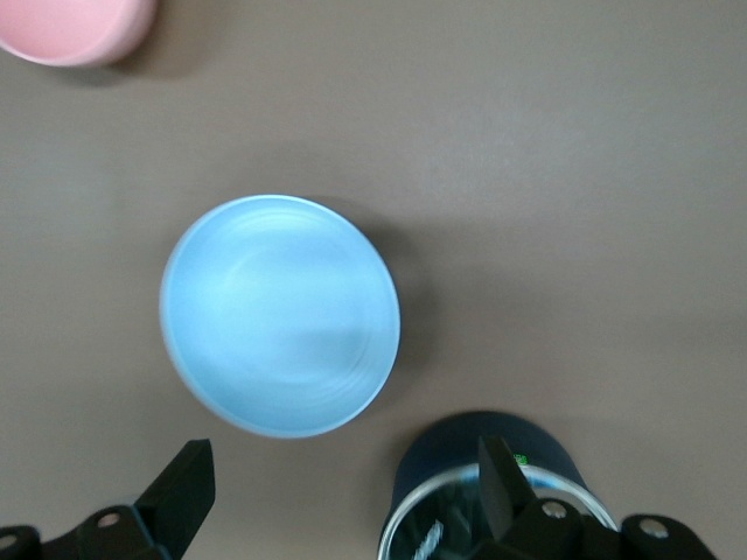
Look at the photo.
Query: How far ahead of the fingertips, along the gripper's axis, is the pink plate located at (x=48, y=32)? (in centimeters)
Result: 21.9 centimeters
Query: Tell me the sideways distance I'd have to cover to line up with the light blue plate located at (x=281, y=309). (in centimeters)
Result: left by 6.7 centimeters
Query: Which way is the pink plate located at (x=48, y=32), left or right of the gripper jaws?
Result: left
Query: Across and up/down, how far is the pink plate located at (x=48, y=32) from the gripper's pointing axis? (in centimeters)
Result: left by 24.5 centimeters and up by 23.3 centimeters
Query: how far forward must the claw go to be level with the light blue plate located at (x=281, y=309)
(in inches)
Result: 8.7 inches
